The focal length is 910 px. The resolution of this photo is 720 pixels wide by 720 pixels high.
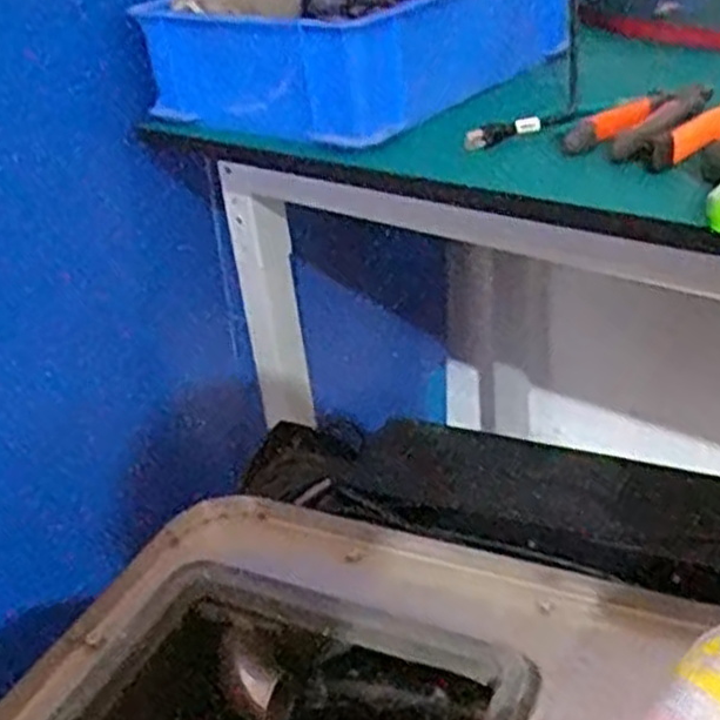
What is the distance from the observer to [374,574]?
1.664ft

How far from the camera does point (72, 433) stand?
0.879 metres

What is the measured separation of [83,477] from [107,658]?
0.460 meters

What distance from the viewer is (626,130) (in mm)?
627

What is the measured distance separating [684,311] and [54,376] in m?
0.916

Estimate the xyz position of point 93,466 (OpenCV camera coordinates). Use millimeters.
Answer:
(-260, 104, 904)

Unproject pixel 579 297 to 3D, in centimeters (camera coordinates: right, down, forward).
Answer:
(32.9, -9.3, 135.8)

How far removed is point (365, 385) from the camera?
139.5 cm

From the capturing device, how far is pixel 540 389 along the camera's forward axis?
1417 mm

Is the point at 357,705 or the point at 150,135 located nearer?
the point at 357,705

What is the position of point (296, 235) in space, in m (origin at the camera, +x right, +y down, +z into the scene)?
(-0.083, -0.164, 1.204)

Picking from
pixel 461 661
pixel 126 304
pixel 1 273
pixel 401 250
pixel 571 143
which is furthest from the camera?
pixel 401 250

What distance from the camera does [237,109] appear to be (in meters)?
0.743

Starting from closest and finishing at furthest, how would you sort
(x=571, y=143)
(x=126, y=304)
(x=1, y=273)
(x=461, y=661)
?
(x=461, y=661) < (x=571, y=143) < (x=1, y=273) < (x=126, y=304)

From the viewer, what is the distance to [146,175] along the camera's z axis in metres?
0.827

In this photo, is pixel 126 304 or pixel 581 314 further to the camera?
pixel 581 314

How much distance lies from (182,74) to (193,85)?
0.015m

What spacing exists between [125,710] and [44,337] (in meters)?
0.455

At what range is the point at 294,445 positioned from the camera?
650 mm

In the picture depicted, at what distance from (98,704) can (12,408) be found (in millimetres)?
450

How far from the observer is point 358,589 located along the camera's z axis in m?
0.496

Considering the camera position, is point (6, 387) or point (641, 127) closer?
point (641, 127)
